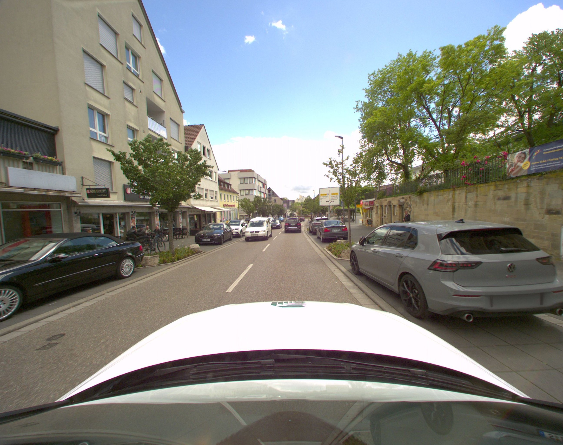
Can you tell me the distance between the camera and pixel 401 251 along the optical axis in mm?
3576

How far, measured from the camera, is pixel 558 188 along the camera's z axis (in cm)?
607

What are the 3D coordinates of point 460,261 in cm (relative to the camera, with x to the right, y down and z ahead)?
(228, 52, 275)

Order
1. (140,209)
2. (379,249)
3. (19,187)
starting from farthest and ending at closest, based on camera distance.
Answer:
(140,209), (19,187), (379,249)

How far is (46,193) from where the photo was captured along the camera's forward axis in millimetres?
8598

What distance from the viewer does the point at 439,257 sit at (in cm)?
285

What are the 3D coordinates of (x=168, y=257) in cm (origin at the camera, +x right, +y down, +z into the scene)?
(-477, 147, 859)

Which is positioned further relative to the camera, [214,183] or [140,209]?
[214,183]

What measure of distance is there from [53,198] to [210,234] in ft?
24.2

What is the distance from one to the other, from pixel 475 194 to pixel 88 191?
723 inches

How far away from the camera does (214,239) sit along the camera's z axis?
1401cm

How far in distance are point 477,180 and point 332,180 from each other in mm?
6394

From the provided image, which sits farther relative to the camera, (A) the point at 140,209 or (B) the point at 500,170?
(A) the point at 140,209

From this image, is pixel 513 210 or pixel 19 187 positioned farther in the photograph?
pixel 19 187

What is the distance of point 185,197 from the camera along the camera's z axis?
364 inches

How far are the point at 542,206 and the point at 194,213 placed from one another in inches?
988

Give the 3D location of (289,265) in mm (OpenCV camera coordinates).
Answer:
(150, 1498, 7158)

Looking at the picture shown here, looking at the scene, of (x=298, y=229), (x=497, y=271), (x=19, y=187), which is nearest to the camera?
(x=497, y=271)

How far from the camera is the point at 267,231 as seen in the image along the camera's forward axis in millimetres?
16698

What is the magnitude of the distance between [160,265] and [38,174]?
648cm

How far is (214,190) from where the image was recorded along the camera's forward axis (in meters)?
28.8

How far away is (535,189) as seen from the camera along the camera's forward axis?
6.68 metres

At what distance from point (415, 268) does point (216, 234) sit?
12842 mm
